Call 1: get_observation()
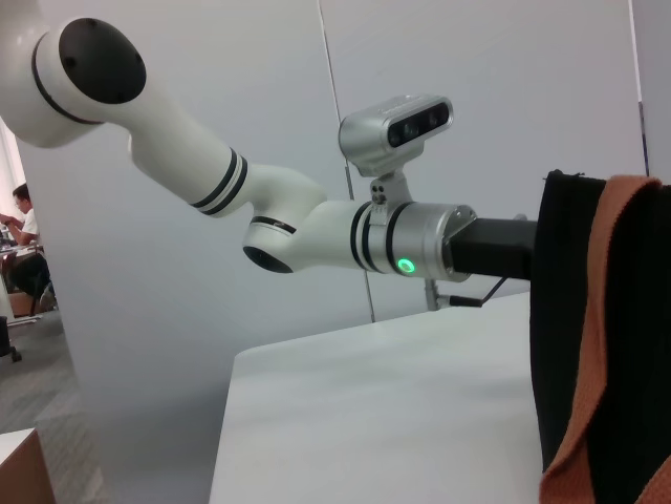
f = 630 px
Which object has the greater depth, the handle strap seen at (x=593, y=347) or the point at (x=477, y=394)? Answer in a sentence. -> Measured from the camera, the farther of the handle strap seen at (x=593, y=347) and the point at (x=477, y=394) is the point at (x=477, y=394).
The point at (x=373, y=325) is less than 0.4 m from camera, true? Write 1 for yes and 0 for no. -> 0
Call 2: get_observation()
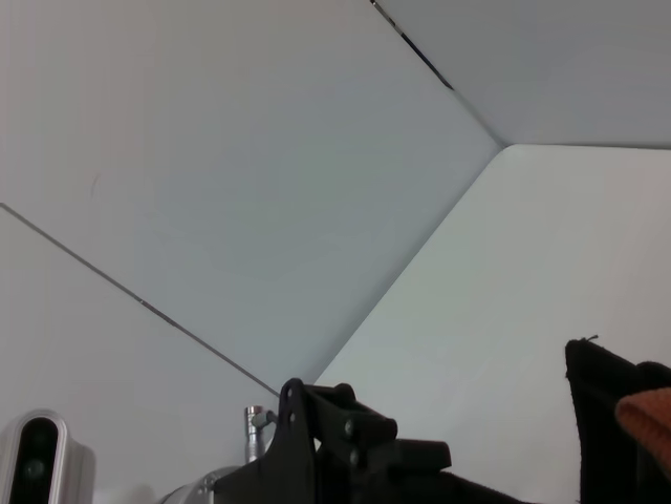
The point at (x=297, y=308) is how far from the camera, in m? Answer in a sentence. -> Along the camera's viewing axis, the point at (x=297, y=308) is 0.734 m out.
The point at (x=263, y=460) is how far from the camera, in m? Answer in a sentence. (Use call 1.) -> Looking through the camera, the point at (x=263, y=460) is about 0.517 m away.
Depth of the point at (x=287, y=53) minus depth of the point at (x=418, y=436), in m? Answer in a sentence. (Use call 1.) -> Taking the point at (x=418, y=436) as the reference, the point at (x=287, y=53) is farther away by 0.276 m.
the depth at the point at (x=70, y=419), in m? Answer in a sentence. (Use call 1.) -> Seen from the camera, the point at (x=70, y=419) lies at a depth of 2.246 m.
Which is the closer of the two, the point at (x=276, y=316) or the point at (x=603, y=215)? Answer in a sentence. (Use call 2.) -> Of the point at (x=276, y=316) and the point at (x=603, y=215), the one in front from the camera's view is the point at (x=603, y=215).
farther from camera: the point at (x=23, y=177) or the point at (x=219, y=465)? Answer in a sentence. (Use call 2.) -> Seen from the camera, of the point at (x=23, y=177) and the point at (x=219, y=465) the further one is the point at (x=219, y=465).
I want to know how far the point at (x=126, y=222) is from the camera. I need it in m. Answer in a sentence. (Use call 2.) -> The range from the camera to the point at (x=126, y=222) is 0.644 m.
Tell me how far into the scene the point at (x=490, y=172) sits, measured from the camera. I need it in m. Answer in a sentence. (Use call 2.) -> In camera coordinates, the point at (x=490, y=172) has a depth of 0.754 m.
